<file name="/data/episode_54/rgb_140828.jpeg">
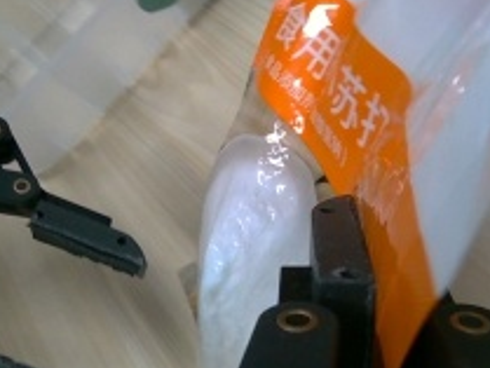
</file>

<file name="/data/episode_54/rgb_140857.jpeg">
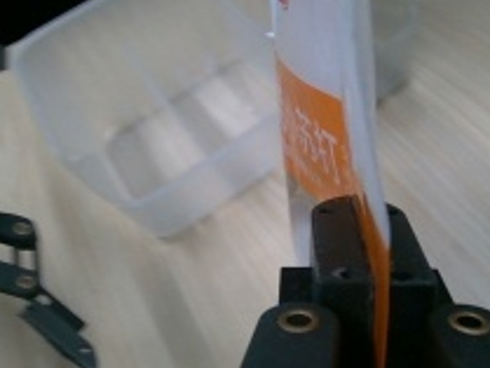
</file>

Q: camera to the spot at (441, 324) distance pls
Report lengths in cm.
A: 6.7 cm
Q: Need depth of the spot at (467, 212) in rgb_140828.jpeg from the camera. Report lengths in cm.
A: 7.0 cm
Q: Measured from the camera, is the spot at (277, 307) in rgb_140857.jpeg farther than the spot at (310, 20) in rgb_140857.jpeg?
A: No
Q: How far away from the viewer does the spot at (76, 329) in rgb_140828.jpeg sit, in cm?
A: 25.4 cm
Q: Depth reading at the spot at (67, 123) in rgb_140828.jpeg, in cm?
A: 29.8 cm
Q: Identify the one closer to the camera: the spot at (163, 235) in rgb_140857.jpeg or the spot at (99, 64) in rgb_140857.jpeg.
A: The spot at (163, 235) in rgb_140857.jpeg
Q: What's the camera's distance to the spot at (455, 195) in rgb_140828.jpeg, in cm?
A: 7.0 cm
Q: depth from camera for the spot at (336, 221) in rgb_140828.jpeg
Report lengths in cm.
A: 9.4 cm
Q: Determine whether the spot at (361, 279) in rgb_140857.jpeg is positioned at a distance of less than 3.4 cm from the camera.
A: No
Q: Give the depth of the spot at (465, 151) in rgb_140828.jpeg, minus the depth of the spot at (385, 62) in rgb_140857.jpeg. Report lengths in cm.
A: -25.4 cm
